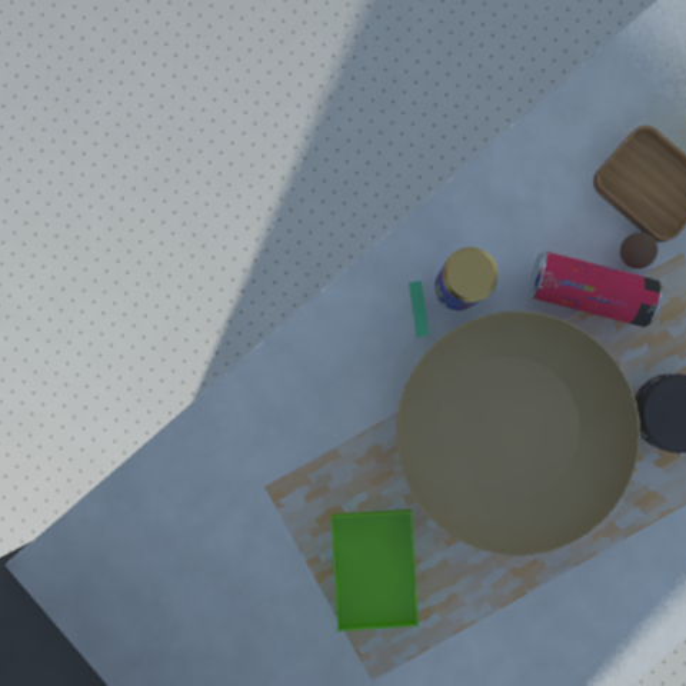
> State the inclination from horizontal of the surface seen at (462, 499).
36°
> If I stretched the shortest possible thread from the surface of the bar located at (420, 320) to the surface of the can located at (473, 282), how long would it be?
0.5 in
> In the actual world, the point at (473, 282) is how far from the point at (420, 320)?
5.5 in
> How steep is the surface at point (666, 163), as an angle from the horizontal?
1°
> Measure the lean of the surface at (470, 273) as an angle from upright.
90°
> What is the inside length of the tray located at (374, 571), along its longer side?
4.7 in
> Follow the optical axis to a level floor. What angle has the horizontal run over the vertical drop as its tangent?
3°
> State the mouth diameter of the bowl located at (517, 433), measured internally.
9.7 in
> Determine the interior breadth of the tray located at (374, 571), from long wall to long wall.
3.3 in
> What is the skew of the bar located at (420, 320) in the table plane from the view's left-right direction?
82°
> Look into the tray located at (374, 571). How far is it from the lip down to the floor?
0.5 in
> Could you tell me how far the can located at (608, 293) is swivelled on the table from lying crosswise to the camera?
15°
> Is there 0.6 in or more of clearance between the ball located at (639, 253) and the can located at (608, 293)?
no
